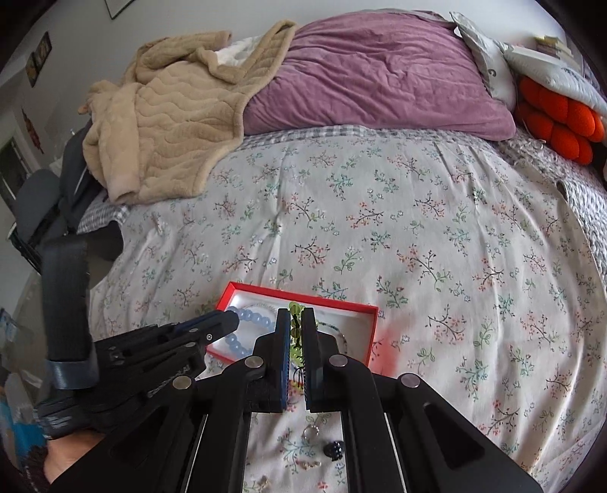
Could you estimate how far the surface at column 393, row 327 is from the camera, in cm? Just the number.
25.7

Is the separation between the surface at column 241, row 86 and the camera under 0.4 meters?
no

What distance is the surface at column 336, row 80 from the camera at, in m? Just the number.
0.488

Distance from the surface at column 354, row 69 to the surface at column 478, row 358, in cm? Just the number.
68.2

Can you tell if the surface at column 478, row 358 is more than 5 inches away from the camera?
yes

